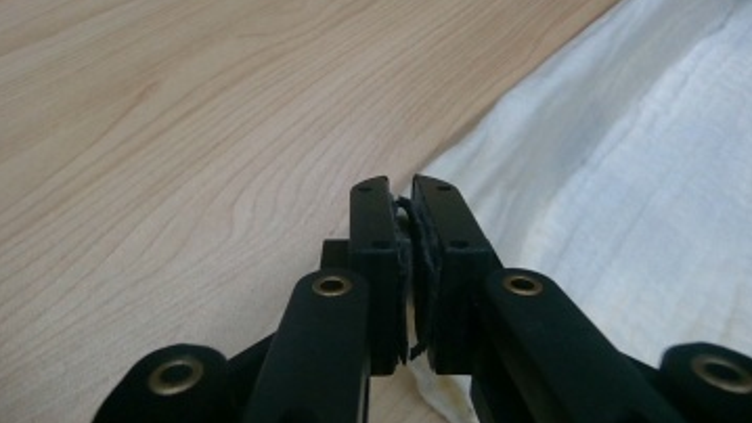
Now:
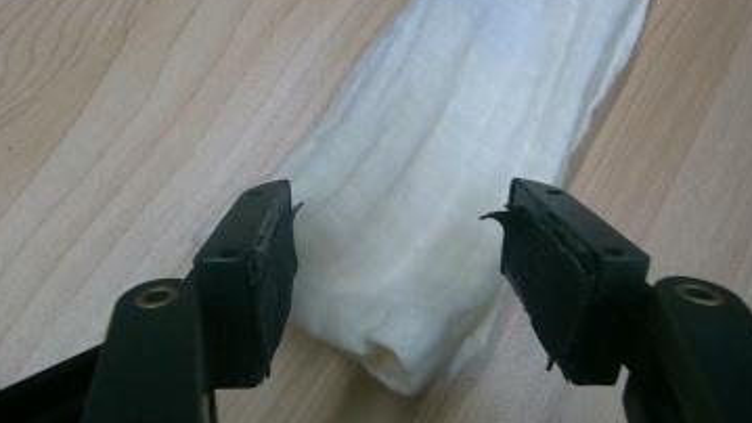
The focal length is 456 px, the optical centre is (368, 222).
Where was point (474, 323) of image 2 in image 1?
out of view
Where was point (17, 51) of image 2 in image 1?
[264, 198]
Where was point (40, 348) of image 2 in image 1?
out of view
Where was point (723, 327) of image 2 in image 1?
on the gripper
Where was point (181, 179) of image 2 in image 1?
hidden
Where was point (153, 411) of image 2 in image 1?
on the gripper
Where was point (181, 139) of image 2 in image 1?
hidden
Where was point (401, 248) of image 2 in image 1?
out of view
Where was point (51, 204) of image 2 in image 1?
hidden
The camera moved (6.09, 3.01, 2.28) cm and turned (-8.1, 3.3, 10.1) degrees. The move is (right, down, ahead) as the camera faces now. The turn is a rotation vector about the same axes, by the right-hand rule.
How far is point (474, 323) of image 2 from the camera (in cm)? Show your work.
Match in image 1: out of view, so can't triangulate
Depth ≈ 10.9 cm
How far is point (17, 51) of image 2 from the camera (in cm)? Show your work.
Match in image 1: (264, 198)
Lens distortion: small
Without the rotation = (264, 198) rotated by (8.1, -3.3, -10.1) degrees = (226, 154)
Parallax in x = 226 − 17 = 209 px
Pixels from centre = 226 − 368 = -142 px
Depth = (focal length × move right − pixels from centre × move ahead) / parallax = (456 × 6.09 − (-142) × 2.28) / 209 = (2777.04 − (-323.76)) / 209 = 3100.8 / 209 = 14.8 cm
